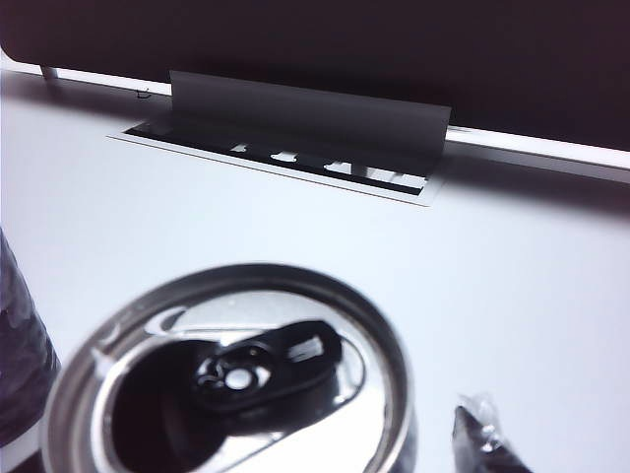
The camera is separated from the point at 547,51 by forty centimetres.
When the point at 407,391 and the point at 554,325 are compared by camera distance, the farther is the point at 554,325.
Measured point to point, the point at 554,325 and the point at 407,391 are eleven centimetres apart.
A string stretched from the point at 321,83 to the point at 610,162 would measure thirty-one centimetres.
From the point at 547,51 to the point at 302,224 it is twenty-seven centimetres.
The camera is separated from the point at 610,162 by forty-four centimetres.
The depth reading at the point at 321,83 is fifty-two centimetres.
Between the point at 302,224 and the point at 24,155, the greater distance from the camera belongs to the point at 24,155.
